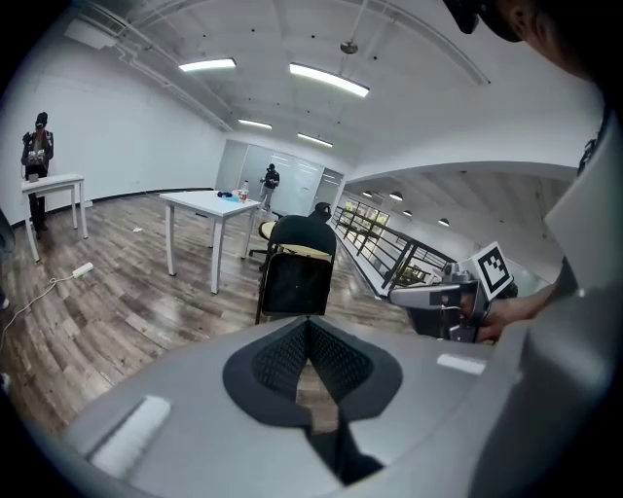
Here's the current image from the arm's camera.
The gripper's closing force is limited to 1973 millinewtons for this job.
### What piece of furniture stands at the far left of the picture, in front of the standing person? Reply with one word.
Table

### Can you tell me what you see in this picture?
A wide-angle view from a gripper shows a bright white room with a wood-look floor, white tables, a dark-backed chair, a few people standing around, and a hand at the right holding a device.

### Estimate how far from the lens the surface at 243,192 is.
1.33 m

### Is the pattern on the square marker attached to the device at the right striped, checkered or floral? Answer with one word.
Checkered

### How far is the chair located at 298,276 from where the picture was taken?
0.90 m

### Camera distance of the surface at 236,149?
4.91 m

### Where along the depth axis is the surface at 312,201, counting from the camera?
5.85 m

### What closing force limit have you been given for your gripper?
My gripper's closing force is limited to 1973 millinewtons.

